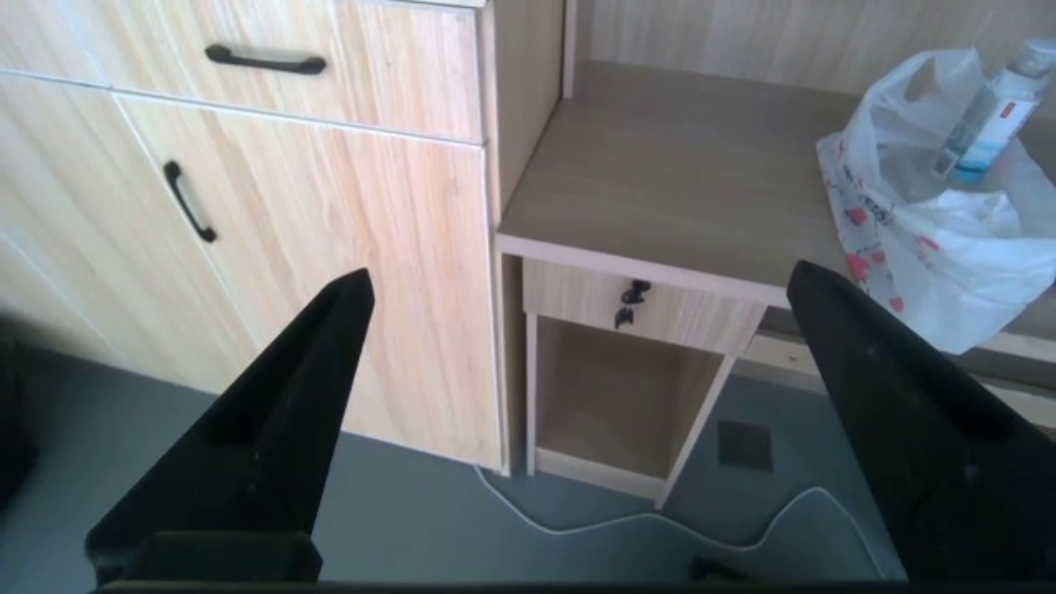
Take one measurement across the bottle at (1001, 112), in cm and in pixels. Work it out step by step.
Physical span ≈ 5.0 cm
Edges: (978, 95), (1020, 126)
Span in the image = √((1020 − 978)² + (126 − 95)²) = 52 px
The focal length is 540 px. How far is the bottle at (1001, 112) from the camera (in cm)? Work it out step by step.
Distance from the camera = focal length × physical span / span in the image = 540 × 5.0 / 52 = 51.9 cm
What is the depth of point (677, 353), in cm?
115.0
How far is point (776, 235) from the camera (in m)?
0.606
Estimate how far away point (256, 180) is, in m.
0.630
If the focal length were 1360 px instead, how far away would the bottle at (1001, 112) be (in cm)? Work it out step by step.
Distance from the camera = focal length × physical span / span in the image = 1360 × 5.0 / 52 = 130.8 cm
